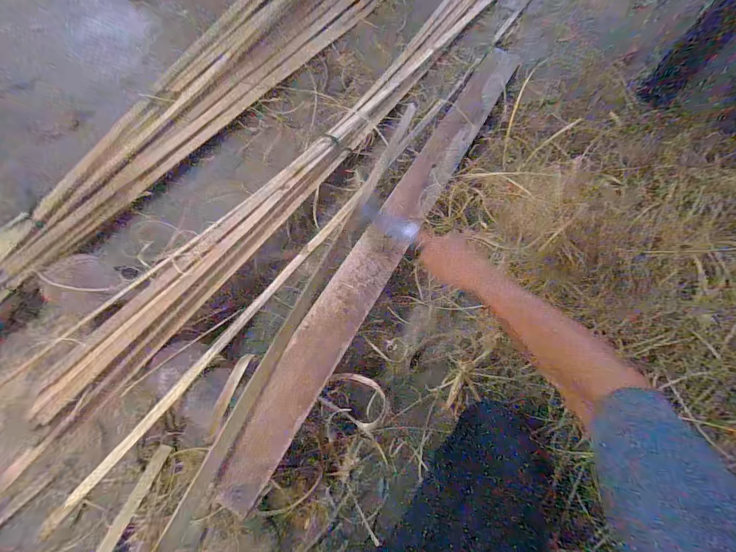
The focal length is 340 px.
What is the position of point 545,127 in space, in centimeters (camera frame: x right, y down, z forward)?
(38.2, -32.0, 74.1)

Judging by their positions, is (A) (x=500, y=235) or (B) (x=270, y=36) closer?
(A) (x=500, y=235)

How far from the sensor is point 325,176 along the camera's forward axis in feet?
2.223

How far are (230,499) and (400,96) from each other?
799 mm

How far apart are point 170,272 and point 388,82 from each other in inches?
24.26

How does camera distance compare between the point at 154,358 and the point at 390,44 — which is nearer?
the point at 154,358

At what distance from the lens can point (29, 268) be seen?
0.580 m

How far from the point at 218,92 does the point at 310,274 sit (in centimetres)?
49.7

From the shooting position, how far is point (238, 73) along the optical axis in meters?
0.767

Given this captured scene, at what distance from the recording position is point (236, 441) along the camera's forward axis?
450mm

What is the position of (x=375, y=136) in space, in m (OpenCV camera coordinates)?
(0.016, -0.294, 0.722)

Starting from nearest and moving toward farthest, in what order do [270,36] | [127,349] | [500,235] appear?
[127,349] → [500,235] → [270,36]

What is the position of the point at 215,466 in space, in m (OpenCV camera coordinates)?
(-0.194, 0.241, 0.435)

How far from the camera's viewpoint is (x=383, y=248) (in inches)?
23.33

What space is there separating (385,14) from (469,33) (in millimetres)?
218

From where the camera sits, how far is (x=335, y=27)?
842 millimetres

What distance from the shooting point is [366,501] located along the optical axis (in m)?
0.508

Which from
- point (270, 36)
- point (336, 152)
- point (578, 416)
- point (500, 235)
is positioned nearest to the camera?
point (578, 416)

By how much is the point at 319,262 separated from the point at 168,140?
0.429m

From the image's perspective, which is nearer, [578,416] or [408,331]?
[578,416]

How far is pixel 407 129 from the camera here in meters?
0.732

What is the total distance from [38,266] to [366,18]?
0.888 m

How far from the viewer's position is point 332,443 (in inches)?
21.44
